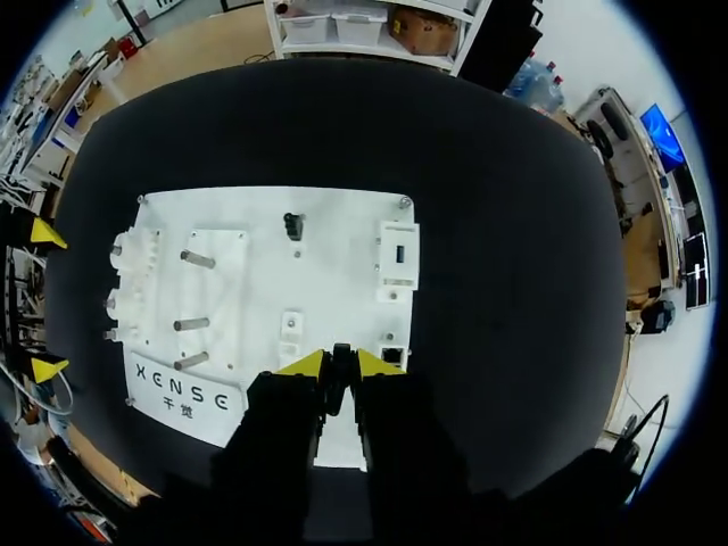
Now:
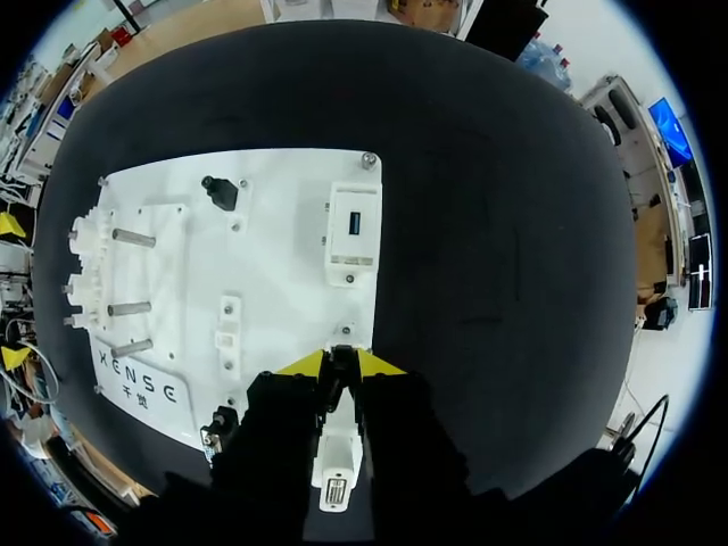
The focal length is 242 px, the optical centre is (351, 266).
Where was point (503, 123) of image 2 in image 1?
[506, 162]
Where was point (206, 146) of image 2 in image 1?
[258, 178]
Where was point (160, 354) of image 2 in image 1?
[217, 366]
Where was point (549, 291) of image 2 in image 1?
[545, 301]
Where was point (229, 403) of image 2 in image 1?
hidden
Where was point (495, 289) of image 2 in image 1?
[501, 301]
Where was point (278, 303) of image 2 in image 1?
[335, 316]
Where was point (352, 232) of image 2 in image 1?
[398, 261]
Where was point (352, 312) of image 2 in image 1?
[394, 322]
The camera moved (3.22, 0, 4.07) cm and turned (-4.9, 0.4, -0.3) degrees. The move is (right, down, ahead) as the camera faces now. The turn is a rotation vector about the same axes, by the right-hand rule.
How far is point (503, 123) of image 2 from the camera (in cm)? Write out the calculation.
Match in image 1: (506, 162)
Lens distortion: too large to triangulate
Estimated depth: about 16.5 cm
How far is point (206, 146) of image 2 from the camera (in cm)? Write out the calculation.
Match in image 1: (258, 178)
Lens distortion: too large to triangulate
Estimated depth: about 15.7 cm
